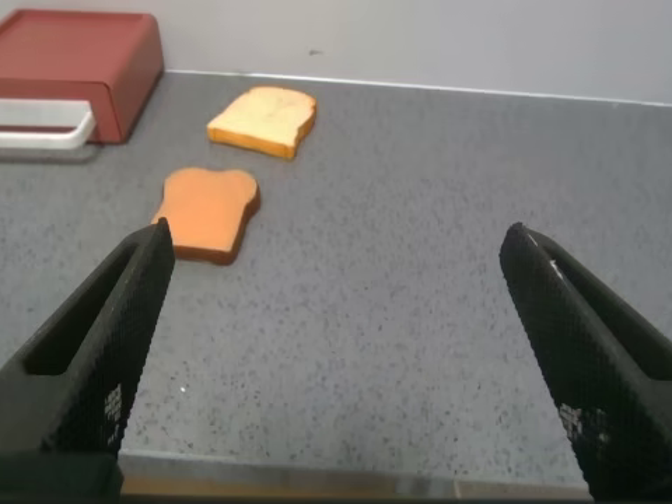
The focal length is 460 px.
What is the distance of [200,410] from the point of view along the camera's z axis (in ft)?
1.010

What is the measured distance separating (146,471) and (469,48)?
0.641 meters

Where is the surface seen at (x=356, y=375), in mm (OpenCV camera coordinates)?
(15, 92, 338)

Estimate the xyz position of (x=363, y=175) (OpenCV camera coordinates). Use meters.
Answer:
(0.030, -0.086, 0.517)

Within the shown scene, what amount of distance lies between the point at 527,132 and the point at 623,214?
171 mm

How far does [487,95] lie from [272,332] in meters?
0.513

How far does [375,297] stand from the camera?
39.3cm

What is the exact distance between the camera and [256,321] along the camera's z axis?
0.364 meters

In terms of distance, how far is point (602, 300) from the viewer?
0.097m

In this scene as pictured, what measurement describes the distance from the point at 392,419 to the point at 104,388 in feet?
0.877

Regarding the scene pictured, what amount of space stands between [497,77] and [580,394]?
675 millimetres

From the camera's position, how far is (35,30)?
563 millimetres

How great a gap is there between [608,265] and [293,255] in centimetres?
29.5

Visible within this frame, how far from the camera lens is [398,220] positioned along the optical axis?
1.530 ft

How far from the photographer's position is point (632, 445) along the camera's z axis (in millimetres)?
77

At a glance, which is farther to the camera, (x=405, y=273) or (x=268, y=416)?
(x=405, y=273)

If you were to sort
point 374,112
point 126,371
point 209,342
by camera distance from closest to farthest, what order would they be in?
point 126,371
point 209,342
point 374,112

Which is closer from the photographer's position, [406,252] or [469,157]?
[406,252]

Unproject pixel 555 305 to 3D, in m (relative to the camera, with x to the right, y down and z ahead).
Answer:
(0.048, 0.012, 0.103)

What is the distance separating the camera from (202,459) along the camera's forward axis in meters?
0.284

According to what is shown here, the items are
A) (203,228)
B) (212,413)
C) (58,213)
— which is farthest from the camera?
(58,213)

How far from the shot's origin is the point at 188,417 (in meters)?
0.303

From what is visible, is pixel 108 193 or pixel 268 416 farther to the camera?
pixel 108 193
